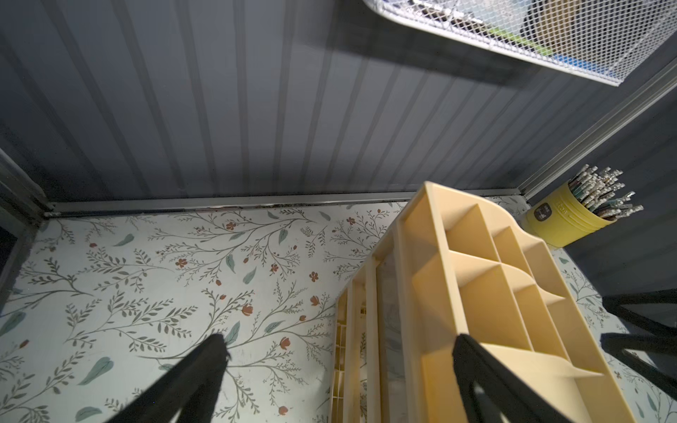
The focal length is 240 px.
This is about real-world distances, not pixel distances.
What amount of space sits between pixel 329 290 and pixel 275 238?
132mm

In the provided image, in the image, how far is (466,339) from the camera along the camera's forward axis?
0.088 m

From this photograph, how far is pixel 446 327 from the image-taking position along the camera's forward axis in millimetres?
135

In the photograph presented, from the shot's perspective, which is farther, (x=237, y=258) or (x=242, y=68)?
(x=237, y=258)

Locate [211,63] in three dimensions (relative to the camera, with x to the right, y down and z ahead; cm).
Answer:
(-16.0, -17.3, 29.9)

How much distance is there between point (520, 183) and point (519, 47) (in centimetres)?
69.0

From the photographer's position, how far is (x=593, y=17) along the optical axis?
0.855 feet

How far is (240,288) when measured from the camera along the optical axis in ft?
1.236

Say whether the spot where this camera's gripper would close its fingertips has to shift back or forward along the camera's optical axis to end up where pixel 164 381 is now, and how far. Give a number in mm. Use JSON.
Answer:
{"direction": "back", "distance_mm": 27}

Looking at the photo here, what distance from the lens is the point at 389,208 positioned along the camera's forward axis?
0.563 m

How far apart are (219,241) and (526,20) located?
1.635 ft

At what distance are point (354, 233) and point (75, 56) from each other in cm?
44.7

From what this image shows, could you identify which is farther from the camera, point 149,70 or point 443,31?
point 149,70

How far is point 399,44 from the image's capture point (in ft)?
1.118

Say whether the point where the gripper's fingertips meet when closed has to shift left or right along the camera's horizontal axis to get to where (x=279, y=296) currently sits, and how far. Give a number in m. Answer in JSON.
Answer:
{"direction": "left", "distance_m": 0.095}

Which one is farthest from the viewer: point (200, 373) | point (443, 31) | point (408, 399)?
point (443, 31)

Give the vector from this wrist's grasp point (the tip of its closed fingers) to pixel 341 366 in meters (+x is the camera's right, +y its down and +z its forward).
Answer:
(0.005, 0.153, 0.236)

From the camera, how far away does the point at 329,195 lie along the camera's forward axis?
551 millimetres

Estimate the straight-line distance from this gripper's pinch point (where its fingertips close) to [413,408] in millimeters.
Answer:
84

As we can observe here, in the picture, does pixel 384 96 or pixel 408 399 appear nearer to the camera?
pixel 408 399

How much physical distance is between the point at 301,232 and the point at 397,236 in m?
0.281

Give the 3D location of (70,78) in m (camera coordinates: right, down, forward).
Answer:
(-0.310, -0.143, 0.274)

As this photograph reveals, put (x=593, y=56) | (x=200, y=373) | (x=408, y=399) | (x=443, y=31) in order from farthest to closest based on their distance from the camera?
1. (x=593, y=56)
2. (x=443, y=31)
3. (x=408, y=399)
4. (x=200, y=373)

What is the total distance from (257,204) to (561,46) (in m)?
0.492

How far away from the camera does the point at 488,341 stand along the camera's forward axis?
0.167 meters

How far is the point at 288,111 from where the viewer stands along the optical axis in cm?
37.7

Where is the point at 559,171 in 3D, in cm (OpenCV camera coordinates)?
(66.0, -11.0, 71.0)
